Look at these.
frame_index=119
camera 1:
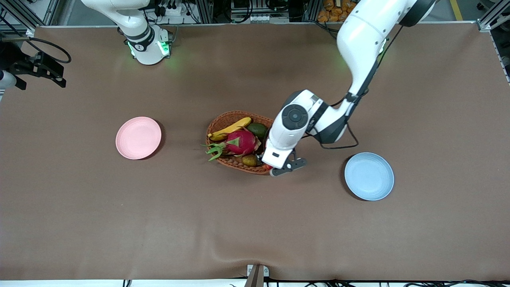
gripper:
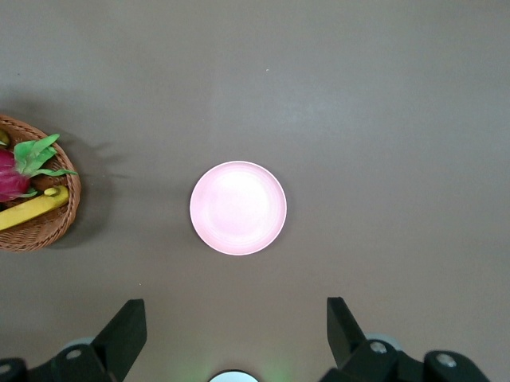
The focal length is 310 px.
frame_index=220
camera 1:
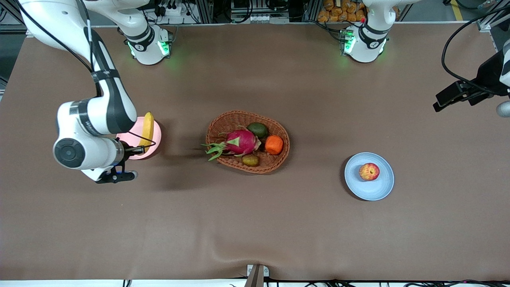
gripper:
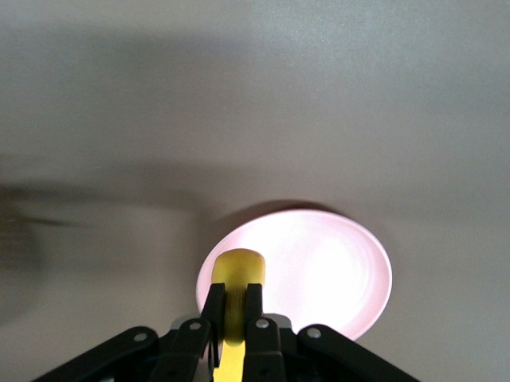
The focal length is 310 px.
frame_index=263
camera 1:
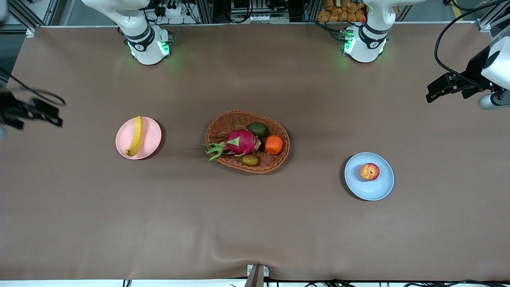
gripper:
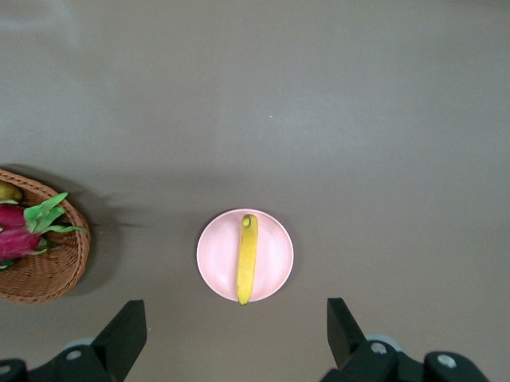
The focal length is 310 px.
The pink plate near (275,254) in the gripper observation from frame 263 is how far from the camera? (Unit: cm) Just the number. 64.1
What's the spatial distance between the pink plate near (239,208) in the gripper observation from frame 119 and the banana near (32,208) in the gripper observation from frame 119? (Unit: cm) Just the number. 39.2
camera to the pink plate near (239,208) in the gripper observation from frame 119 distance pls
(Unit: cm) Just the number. 64.5
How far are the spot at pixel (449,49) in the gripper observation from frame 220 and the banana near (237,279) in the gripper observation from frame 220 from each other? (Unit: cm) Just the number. 24.0
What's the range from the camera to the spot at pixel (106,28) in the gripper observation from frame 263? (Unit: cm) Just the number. 59.1
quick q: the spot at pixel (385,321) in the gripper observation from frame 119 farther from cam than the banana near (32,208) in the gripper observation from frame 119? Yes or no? Yes
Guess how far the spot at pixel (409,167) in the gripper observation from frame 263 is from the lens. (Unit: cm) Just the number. 62.6
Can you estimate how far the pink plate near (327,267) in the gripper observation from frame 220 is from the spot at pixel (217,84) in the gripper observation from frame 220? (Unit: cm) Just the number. 20.5
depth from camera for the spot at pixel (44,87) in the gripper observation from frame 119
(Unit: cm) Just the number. 60.4
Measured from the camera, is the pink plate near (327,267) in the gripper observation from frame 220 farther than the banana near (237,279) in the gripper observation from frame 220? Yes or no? Yes
